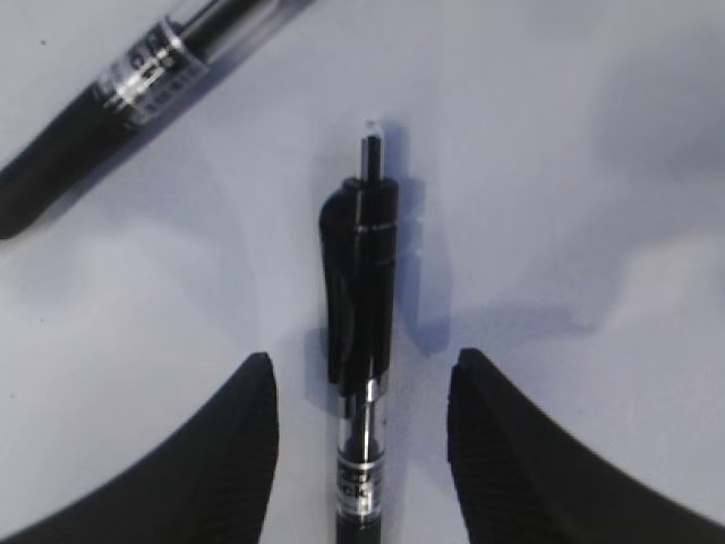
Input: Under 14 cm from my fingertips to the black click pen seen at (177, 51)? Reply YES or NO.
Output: YES
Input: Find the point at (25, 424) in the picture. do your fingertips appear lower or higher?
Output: higher
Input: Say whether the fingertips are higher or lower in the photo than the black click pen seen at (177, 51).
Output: lower
